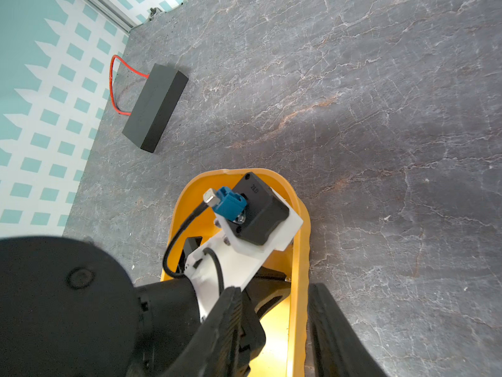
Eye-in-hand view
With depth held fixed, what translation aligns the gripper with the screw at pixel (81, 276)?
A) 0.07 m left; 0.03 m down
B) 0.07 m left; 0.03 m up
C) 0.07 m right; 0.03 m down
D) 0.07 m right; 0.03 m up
B
